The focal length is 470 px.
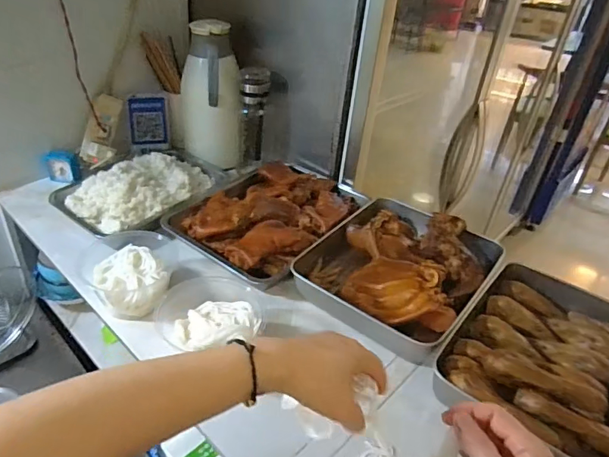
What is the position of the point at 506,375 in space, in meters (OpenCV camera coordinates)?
(0.241, 0.177, 0.584)

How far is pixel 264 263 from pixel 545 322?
0.421m

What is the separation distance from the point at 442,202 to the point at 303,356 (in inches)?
46.21

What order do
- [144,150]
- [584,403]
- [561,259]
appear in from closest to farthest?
1. [584,403]
2. [144,150]
3. [561,259]

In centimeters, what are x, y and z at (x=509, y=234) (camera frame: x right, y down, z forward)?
(103.3, 3.0, 245.4)

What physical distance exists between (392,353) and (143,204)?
481mm

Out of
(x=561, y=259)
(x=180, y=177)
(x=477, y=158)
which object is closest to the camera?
(x=180, y=177)

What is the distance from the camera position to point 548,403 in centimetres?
55.3

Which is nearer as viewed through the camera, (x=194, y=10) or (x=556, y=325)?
(x=556, y=325)

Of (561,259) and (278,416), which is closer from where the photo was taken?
(278,416)

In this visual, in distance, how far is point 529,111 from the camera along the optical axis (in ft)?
5.812

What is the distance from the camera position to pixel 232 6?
100.6 cm

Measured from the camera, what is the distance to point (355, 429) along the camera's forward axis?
1.312ft

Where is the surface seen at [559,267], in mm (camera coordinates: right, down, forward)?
(1275, 195, 2460)

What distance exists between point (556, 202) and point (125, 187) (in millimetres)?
2509

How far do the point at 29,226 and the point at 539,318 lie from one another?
88.2 centimetres

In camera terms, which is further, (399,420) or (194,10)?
(194,10)

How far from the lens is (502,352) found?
23.35 inches

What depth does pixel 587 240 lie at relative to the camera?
7.923ft

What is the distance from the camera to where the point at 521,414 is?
53.5 centimetres

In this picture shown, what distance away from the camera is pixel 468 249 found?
80.5 centimetres

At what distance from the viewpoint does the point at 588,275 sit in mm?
2456

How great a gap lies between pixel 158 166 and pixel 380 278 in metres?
0.480
